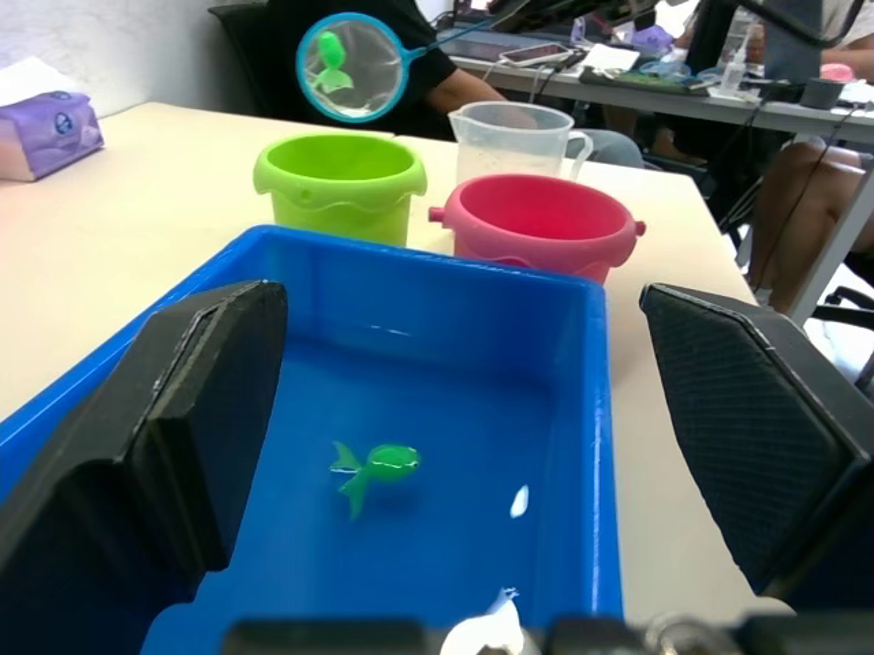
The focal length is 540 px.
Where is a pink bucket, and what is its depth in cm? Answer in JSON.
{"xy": [548, 224], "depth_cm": 37.4}
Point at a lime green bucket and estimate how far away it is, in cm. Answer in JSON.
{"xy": [344, 183], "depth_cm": 32.7}
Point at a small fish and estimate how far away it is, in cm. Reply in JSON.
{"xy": [389, 463], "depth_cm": 23.2}
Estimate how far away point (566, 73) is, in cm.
116.2
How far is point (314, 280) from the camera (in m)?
0.304
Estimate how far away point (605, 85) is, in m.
1.112
